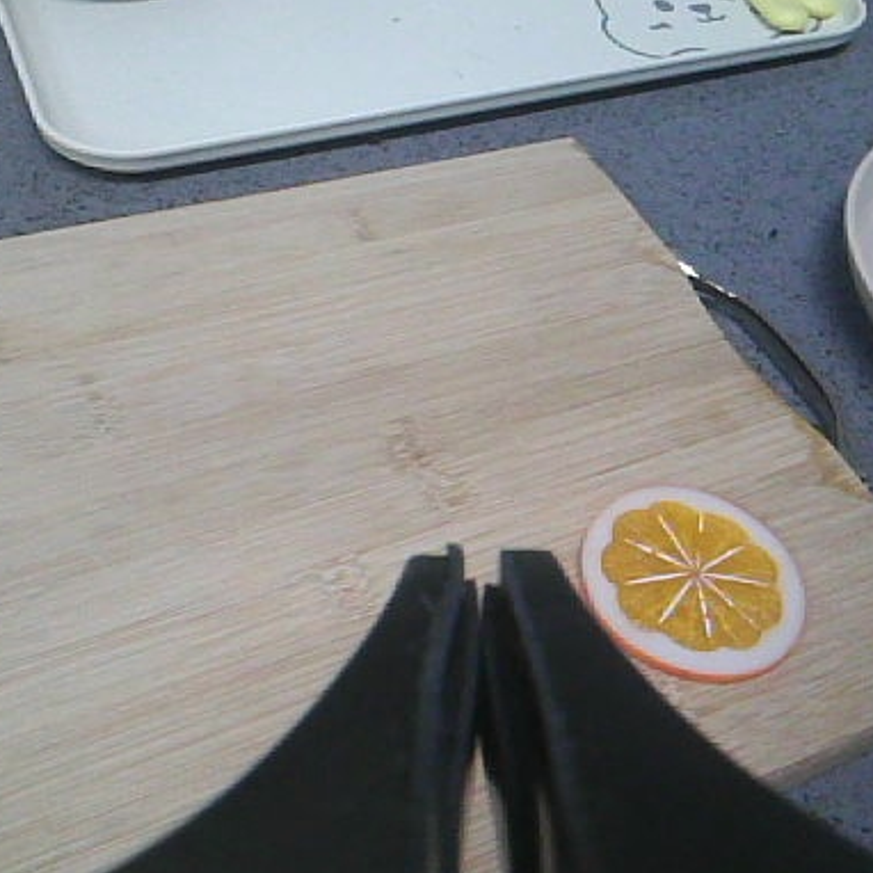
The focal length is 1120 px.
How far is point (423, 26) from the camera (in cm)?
49.5
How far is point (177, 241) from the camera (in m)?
0.365
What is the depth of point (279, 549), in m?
0.290
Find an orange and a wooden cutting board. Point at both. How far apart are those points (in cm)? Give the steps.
Orange: at (693, 583), depth ≈ 29.0 cm
Wooden cutting board: at (94, 485), depth ≈ 29.7 cm
Difference across the image ≈ 15.9 cm
Depth difference = 29.7 − 29.0 = 0.7 cm
Straight-line distance = √(difference across the image² + depth difference²) = √(15.9² + 0.7²) = 15.9 cm
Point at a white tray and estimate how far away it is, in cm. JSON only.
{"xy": [364, 1], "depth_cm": 50.4}
